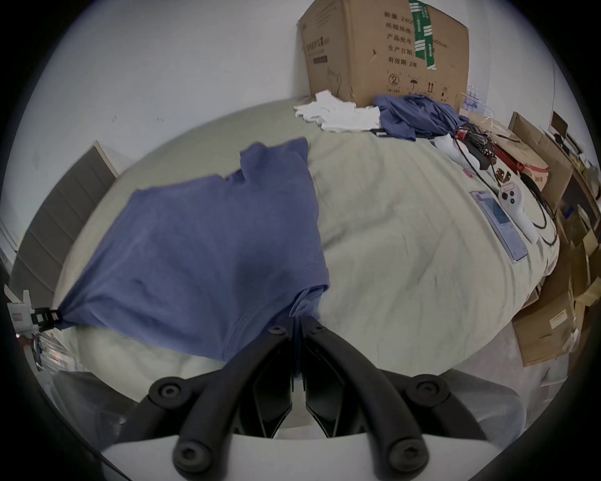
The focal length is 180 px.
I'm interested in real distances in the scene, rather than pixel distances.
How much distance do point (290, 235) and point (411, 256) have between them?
143mm

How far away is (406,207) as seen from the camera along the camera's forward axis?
220 mm

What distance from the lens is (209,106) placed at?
0.76 metres

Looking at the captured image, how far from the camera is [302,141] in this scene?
34.6 cm

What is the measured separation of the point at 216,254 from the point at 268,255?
7.5 centimetres

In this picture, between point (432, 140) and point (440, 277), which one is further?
point (432, 140)

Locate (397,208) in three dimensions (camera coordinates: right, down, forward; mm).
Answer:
(133, -45, 220)

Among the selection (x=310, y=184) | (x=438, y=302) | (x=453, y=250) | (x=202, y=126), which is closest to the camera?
(x=438, y=302)

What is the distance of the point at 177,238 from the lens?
0.782 ft

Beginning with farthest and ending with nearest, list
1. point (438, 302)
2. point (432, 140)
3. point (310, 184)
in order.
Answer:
point (432, 140)
point (310, 184)
point (438, 302)

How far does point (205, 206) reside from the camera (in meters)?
0.27

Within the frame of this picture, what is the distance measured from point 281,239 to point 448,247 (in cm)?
21.1

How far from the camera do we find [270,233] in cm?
21.3

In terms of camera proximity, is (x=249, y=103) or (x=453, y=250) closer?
(x=453, y=250)

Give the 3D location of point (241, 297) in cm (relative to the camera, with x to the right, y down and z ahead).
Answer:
(-6.3, 6.0, 17.7)

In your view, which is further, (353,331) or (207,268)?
(207,268)

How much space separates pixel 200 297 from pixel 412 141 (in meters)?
0.53

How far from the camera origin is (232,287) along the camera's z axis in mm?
185

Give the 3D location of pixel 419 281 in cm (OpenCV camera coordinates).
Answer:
(12.7, 4.3, 16.0)

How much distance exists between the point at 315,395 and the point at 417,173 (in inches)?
13.49

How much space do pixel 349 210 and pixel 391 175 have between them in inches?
4.68

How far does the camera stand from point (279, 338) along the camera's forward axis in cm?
7.9

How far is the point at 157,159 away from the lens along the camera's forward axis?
58.8 cm
